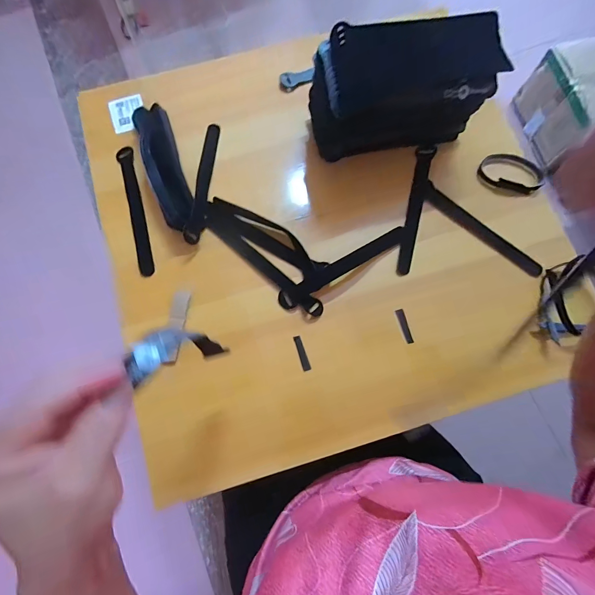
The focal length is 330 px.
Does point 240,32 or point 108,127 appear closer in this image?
point 108,127

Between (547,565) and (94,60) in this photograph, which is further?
(94,60)

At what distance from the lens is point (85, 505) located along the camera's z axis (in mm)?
147

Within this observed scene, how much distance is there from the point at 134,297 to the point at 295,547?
1.077 feet

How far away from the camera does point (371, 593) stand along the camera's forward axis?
0.207m

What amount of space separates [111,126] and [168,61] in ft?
2.818

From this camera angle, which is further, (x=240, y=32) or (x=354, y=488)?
(x=240, y=32)

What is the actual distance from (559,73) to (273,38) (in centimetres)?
85.1

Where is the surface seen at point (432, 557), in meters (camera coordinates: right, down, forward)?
(0.089, 0.175, 0.206)

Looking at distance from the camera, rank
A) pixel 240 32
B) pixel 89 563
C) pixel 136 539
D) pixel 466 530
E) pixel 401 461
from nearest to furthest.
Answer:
pixel 89 563
pixel 466 530
pixel 401 461
pixel 136 539
pixel 240 32

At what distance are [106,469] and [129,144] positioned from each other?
0.459 m

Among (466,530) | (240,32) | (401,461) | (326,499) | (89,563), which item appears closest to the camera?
(89,563)

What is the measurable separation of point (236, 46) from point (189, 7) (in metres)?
0.335

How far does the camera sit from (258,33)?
1128mm

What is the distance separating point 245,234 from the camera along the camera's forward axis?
0.444 m

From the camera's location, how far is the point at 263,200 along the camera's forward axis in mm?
491

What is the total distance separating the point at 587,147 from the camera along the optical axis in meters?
0.177

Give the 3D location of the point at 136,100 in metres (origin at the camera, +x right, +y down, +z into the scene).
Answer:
(-0.243, -0.287, 0.506)

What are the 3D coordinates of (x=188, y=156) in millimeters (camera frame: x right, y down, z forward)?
(-164, -202, 494)

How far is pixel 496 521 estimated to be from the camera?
0.730 feet

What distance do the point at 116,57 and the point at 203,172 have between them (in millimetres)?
1090

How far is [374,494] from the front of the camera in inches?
10.69

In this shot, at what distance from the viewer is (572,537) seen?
7.86 inches
